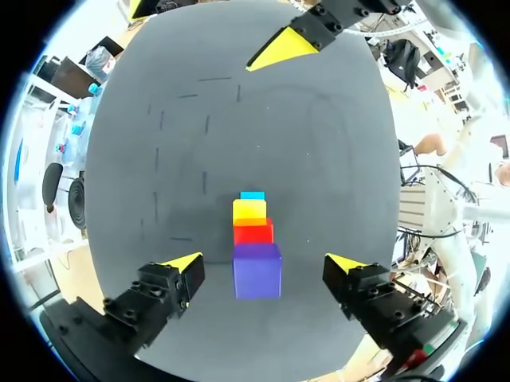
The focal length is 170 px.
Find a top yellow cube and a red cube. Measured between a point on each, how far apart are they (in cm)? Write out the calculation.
Top yellow cube: at (245, 208), depth ≈ 15.2 cm
Red cube: at (245, 234), depth ≈ 12.4 cm
Difference in the image plane ≈ 1.7 cm
Depth difference = 15.2 - 12.4 = 2.8 cm
Distance = sqrt(difference in the image plane^2 + depth difference^2) = sqrt(1.7^2 + 2.8^2) = 3.3 cm
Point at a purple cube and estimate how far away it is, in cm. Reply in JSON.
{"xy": [257, 262], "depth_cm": 8.8}
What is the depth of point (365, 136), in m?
0.261
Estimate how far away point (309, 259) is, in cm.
25.3
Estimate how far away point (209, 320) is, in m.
0.237
